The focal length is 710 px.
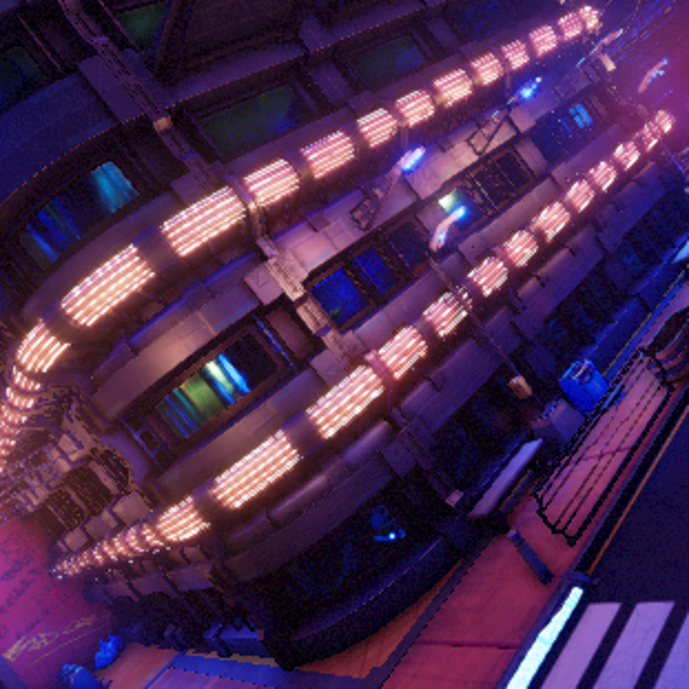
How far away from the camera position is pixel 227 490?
597 inches

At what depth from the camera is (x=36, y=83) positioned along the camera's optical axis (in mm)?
15930

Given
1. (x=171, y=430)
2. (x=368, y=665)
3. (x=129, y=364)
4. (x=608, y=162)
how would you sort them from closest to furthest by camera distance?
(x=368, y=665) → (x=129, y=364) → (x=171, y=430) → (x=608, y=162)

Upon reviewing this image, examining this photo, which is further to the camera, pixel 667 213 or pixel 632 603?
pixel 667 213

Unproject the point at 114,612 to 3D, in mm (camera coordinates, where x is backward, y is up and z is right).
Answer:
(-33598, -11218, -9373)

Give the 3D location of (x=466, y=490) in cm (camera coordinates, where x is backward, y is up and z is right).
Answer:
(-1660, -336, 293)

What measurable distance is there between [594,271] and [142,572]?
17359 mm

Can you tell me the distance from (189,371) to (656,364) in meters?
10.2

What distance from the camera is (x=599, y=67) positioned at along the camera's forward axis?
2333 cm

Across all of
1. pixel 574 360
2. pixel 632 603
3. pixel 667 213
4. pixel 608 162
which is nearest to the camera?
pixel 632 603

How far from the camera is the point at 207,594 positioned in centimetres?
2064

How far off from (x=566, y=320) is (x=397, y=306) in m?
6.02

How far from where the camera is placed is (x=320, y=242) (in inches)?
657

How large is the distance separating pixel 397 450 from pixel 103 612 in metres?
24.2

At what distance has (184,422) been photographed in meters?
16.8

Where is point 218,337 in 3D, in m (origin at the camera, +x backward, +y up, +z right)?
(-15.55, 0.21, -2.49)

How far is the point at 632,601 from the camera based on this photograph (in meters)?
10.4

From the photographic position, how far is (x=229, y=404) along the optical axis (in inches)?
641

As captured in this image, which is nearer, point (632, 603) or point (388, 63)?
point (632, 603)

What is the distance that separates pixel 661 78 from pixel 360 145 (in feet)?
125

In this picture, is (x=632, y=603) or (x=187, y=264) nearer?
(x=632, y=603)

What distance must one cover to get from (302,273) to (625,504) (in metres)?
8.33

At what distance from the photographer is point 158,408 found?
56.3 feet
